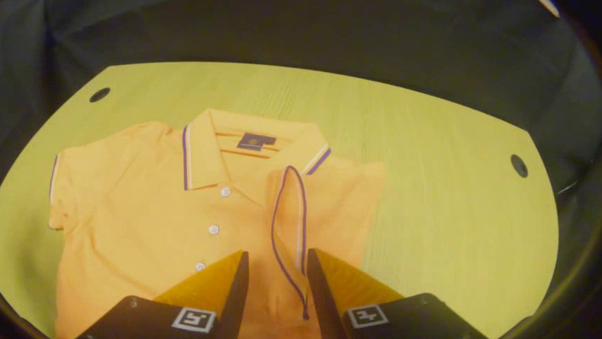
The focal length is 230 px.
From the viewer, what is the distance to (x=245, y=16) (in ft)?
1.07

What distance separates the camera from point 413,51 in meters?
0.33

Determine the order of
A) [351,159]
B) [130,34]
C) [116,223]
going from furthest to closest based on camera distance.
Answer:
[130,34] > [351,159] > [116,223]

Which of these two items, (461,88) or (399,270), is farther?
(461,88)

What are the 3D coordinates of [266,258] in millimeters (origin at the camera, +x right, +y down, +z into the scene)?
(-26, 82, 171)

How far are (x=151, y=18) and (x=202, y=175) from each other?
45.5cm

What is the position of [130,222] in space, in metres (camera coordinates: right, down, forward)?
(-0.164, 0.062, 0.170)

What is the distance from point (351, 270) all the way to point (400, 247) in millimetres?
95

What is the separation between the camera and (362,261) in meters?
0.18

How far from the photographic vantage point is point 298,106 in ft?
1.03

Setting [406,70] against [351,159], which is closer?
[351,159]

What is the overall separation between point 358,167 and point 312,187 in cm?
6.3

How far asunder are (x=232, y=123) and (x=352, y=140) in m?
0.15

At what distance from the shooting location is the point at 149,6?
0.28 m

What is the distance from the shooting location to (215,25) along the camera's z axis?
34.4 cm

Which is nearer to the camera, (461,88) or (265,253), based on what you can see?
(265,253)

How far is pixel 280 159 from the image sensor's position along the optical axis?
243 mm

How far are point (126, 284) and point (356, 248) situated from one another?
0.21 metres

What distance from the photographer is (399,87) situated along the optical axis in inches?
14.86

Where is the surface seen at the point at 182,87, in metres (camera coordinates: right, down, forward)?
(-0.209, -0.167, 0.341)

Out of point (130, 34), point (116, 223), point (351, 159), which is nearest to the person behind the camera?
point (116, 223)

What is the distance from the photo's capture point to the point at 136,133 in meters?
0.25

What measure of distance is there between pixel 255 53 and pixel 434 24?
36.4 cm
